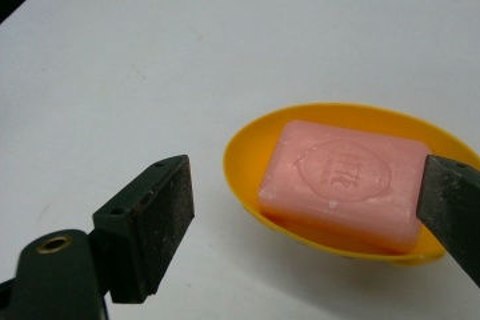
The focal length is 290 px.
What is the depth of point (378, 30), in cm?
25.0
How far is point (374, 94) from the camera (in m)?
0.220
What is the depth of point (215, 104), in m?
0.252
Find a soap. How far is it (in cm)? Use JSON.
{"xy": [340, 183], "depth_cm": 13.3}
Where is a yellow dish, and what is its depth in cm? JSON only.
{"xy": [251, 146], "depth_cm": 16.4}
